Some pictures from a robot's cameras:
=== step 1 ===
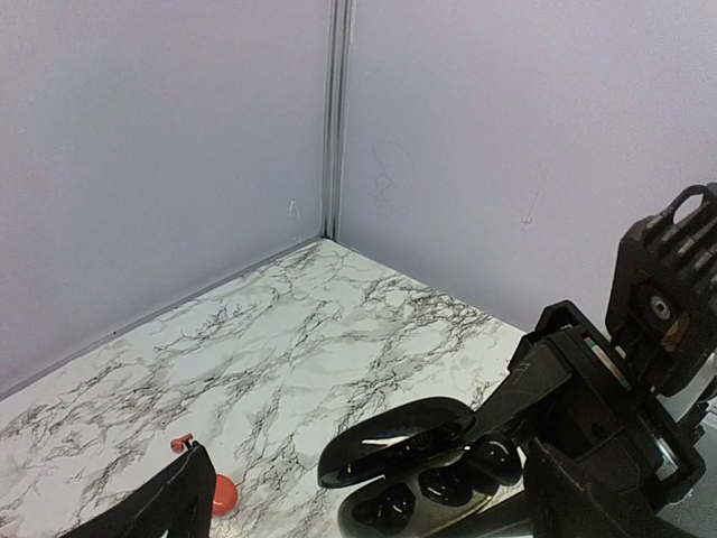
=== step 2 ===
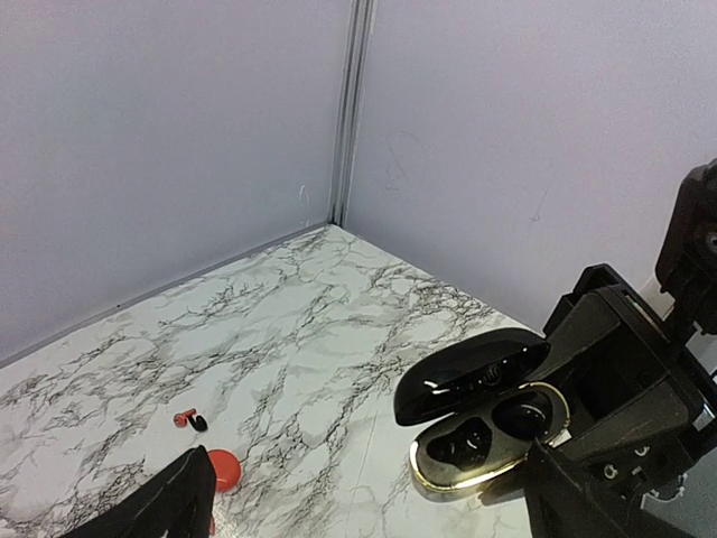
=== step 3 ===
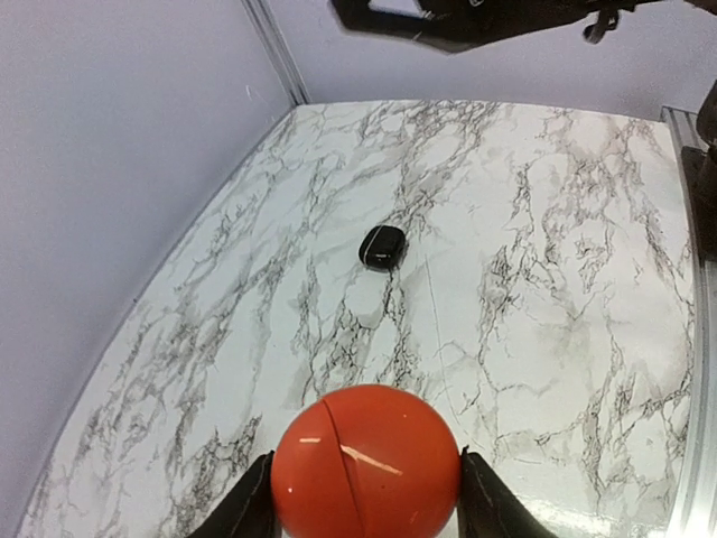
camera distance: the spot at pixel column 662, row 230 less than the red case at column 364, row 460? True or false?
false
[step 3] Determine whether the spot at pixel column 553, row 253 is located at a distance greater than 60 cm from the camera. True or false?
false
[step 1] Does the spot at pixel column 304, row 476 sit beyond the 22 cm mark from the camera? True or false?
true
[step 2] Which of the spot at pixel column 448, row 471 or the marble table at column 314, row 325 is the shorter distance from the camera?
spot at pixel column 448, row 471
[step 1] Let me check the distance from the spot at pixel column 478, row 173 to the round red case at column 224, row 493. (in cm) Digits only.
62.4
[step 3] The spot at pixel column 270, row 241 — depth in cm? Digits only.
50.1
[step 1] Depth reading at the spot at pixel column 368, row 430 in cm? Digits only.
10.7
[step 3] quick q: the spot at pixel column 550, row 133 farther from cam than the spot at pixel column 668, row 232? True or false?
true
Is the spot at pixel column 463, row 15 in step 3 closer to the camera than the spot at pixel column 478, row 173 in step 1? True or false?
true
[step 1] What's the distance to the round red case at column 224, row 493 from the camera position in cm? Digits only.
34.0
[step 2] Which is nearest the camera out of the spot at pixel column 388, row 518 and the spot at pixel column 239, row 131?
spot at pixel column 388, row 518
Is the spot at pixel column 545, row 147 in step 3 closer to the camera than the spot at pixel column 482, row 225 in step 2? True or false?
true
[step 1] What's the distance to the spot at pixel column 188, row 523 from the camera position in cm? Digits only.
7.8
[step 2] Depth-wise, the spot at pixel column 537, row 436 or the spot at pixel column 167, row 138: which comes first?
spot at pixel column 537, row 436
